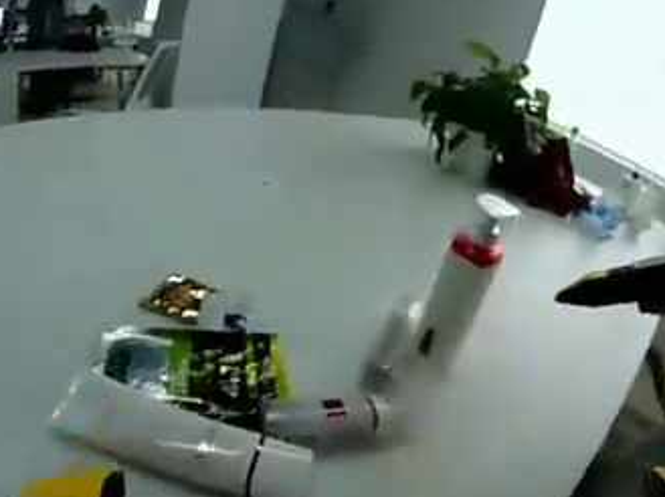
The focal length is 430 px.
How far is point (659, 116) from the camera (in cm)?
189.0
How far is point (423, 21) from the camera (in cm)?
257.7
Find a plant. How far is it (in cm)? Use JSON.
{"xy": [490, 104], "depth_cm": 95.8}
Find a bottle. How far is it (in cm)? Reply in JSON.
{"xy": [471, 259], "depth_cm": 34.0}
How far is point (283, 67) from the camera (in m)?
3.422
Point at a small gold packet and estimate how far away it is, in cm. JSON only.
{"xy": [180, 295], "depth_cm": 38.6}
